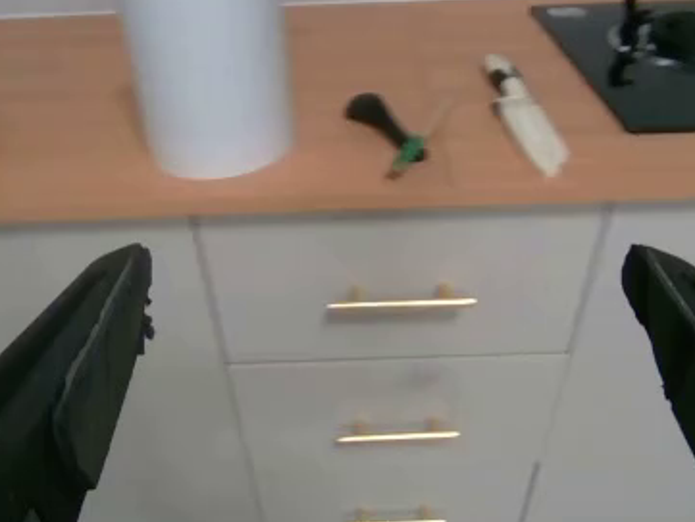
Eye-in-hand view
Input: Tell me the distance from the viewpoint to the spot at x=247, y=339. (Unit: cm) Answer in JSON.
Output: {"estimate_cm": 67.6}
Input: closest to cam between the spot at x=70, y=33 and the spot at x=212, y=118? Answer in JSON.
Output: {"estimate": "spot at x=212, y=118"}
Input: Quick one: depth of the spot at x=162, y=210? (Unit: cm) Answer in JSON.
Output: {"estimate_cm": 56.0}
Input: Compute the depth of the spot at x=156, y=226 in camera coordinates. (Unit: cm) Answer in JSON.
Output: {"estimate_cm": 57.8}
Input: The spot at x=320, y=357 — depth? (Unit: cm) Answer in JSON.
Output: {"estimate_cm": 69.7}
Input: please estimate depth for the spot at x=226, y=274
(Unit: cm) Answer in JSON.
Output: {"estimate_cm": 61.8}
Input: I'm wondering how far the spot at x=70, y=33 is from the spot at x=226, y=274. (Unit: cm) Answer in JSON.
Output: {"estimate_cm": 54.8}
